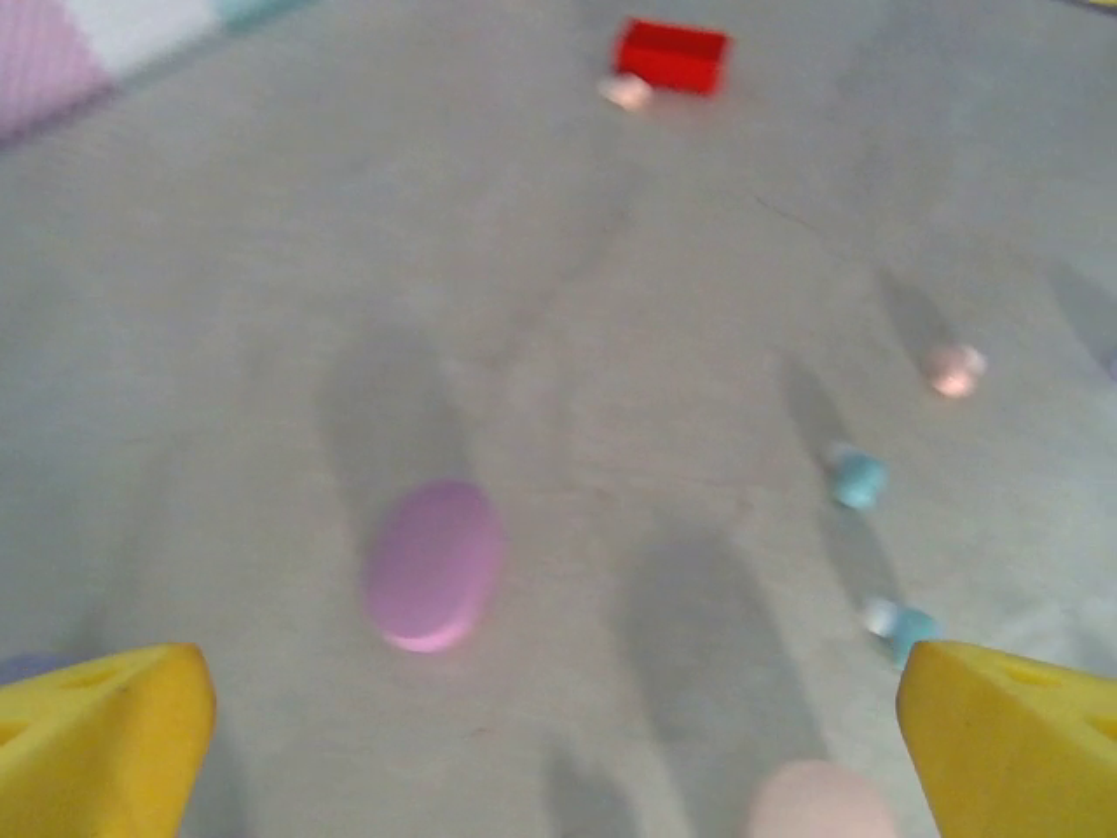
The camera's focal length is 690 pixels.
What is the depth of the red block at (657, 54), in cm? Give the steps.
True size ≈ 6.3 cm
Opposite edges: (616, 47), (723, 65)
Size in the image = sqrt((723 - 616)^2 + (65 - 47)^2) = 109 px
Depth = focal length * true size / size in the image = 690 * 6.3 / 109 = 39.9 cm
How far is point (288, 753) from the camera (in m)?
0.225
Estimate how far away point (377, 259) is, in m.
0.348
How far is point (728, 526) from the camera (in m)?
0.261
